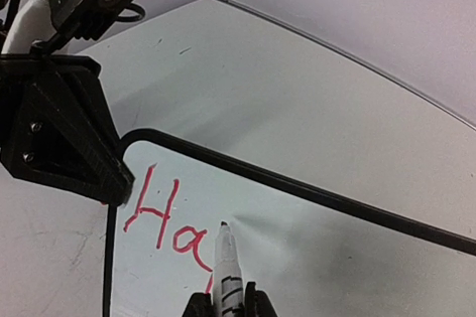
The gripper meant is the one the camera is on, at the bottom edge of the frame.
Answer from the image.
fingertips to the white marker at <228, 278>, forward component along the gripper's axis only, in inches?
0.4 in
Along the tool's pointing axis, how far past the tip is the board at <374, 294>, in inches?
1.0 in
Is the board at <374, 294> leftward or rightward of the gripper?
right
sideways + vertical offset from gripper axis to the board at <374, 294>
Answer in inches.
2.5 in to the right, 1.4 in down
